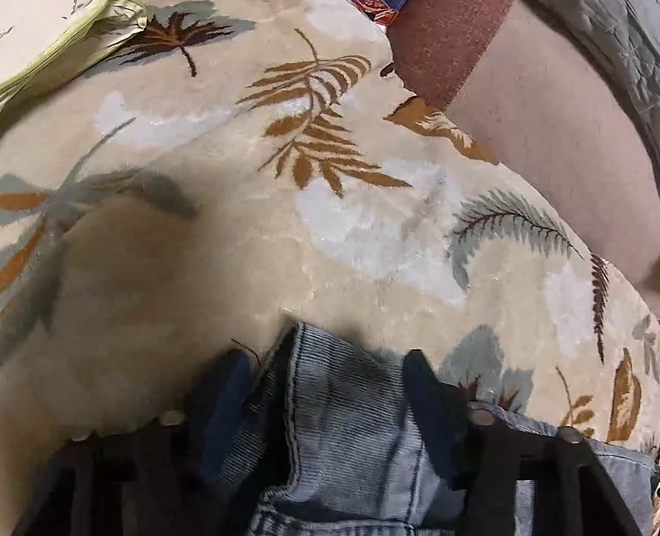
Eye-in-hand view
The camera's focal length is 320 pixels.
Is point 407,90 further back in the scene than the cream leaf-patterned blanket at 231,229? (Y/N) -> Y
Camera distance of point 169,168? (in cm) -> 10.6 centimeters
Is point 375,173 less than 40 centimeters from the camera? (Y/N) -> Y
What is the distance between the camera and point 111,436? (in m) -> 0.062 meters
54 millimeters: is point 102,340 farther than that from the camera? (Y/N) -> Y
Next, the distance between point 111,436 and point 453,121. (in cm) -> 37.3 centimeters
